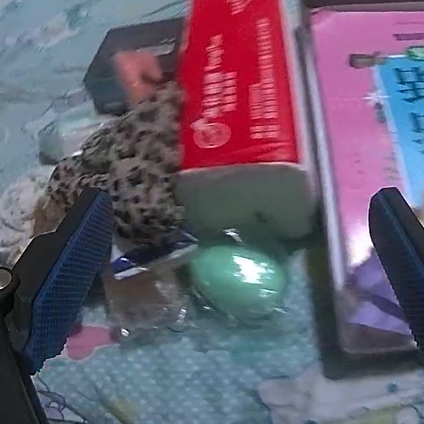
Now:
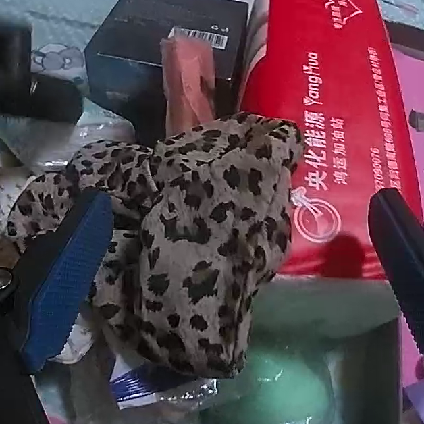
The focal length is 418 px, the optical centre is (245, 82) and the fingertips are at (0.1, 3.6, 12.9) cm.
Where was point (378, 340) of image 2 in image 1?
[321, 230]
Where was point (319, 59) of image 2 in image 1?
[221, 38]
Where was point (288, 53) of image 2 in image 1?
[199, 41]
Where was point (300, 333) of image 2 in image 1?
[247, 227]
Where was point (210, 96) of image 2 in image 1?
[156, 84]
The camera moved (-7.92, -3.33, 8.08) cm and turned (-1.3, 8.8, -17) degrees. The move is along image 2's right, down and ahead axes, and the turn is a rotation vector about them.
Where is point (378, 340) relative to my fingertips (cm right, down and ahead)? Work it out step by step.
Match in image 1: (321, 230)
Lens distortion: too large to triangulate
Depth ≈ 16.3 cm
Right of the camera ≈ 6.3 cm
Down from the camera ≈ 12.2 cm
Offset = (right, down, depth) - fingertips = (6.3, 12.2, 16.3) - (0.1, 3.6, 12.9) = (6.2, 8.6, 3.4) cm
If I closed now, would that point be between the fingertips? no
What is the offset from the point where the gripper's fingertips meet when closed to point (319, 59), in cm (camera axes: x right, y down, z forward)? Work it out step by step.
Match in image 1: (221, 38)
Lens distortion: small
Without the rotation = (221, 38) rotated by (1.3, -8.8, 17) degrees = (172, 13)
Parallax in x = 172 - 319 = -147 px
Pixels from centre = 172 - 245 = -73 px
Depth = (focal length × move right - pixels from centre × move ahead) / parallax = (418 × (-7.92) - (-73) × 8.08) / (-147) = (-3310.56 - (-589.84)) / (-147) = -2720.72 / (-147) = 18.5 cm
Right of the camera = (x - centre x) × depth / focal length = (319 - 245) × 18.5 / 418 = 3.3 cm
Down from the camera = (y - centre y) × depth / focal length = (59 - 82) × 18.5 / 418 = -1.0 cm
Offset = (right, down, depth) - fingertips = (3.3, -1.0, 18.5) - (0.1, 3.6, 12.9) = (3.2, -4.6, 5.6) cm
If I closed now, would that point be between the fingertips? no
